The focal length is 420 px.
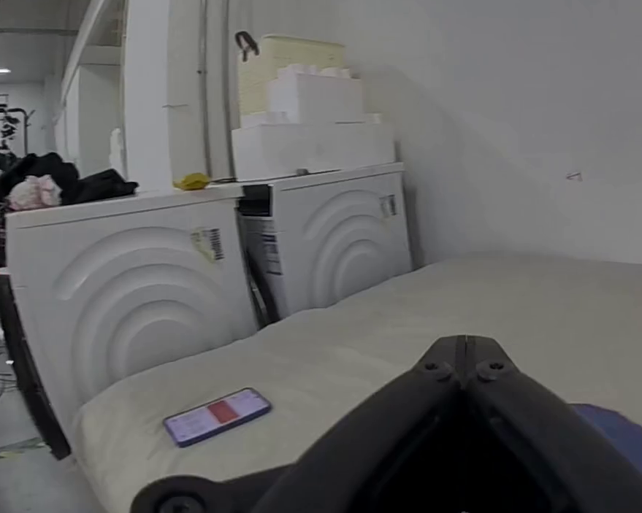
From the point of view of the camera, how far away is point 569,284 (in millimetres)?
897

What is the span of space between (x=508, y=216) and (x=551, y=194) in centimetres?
17.8

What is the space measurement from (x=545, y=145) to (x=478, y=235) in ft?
1.364

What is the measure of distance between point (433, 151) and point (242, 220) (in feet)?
2.462

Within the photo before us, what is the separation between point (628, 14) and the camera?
2.593 ft

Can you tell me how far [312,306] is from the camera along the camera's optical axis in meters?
1.207

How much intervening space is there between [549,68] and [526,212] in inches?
19.17

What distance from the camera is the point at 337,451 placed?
73 millimetres

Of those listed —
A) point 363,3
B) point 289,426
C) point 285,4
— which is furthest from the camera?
point 285,4

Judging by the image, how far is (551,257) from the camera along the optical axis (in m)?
1.149

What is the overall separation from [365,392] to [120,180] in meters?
0.902

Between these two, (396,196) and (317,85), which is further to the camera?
(396,196)

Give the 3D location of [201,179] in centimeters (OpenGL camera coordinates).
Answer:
(-29.3, 17.0, -98.6)

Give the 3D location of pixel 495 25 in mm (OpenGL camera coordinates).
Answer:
(548, 765, -1132)

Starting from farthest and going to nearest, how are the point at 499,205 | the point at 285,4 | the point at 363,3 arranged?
the point at 285,4 → the point at 363,3 → the point at 499,205

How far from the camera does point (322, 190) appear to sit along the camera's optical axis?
1.205 metres

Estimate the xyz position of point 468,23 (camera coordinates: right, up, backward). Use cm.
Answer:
(47.8, 80.6, -120.7)

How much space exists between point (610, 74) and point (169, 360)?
1398 mm

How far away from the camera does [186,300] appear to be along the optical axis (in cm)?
96.2

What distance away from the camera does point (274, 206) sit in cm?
110.4

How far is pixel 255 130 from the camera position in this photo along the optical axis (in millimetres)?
1122

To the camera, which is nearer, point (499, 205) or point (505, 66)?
point (505, 66)

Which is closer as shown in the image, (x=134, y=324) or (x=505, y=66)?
(x=134, y=324)
